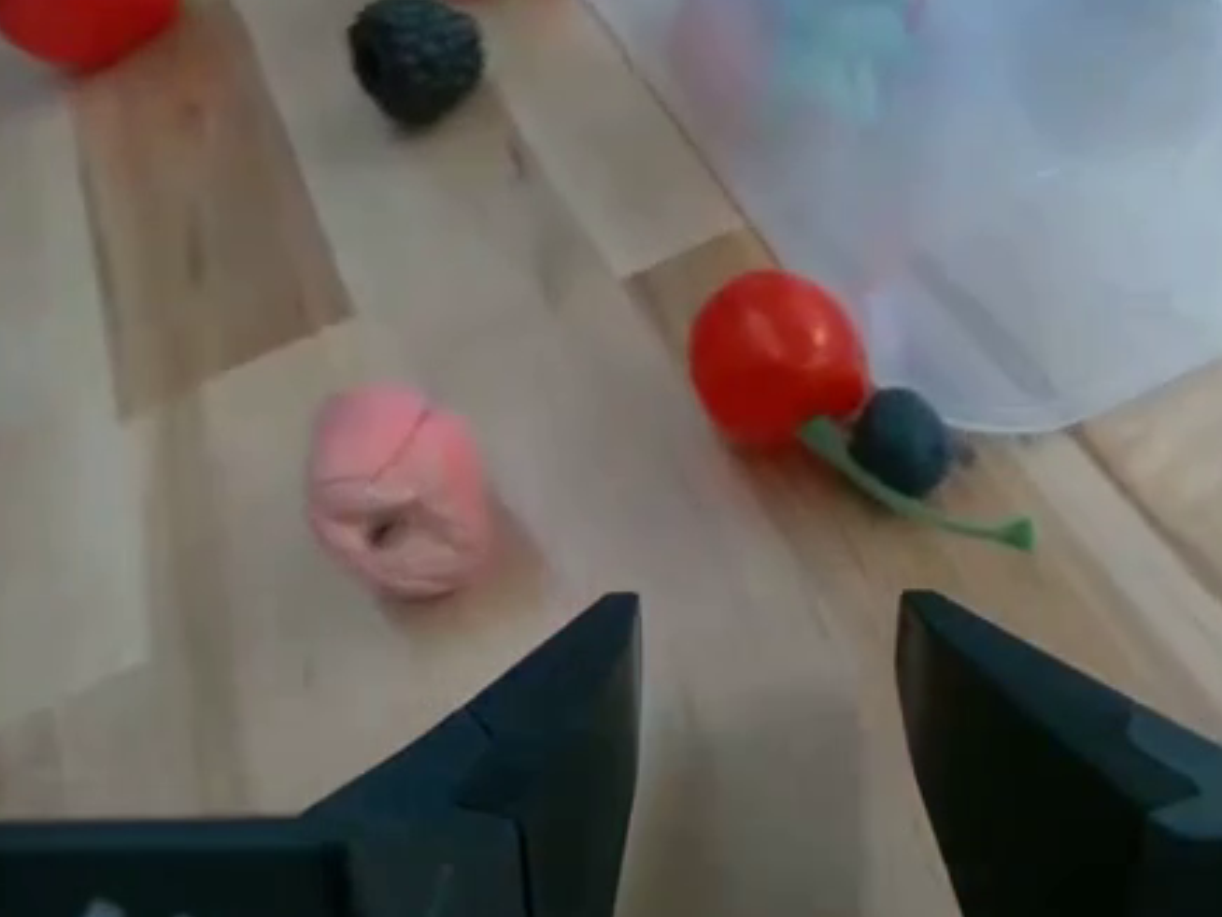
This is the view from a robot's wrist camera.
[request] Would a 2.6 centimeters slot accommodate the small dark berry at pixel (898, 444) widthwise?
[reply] yes
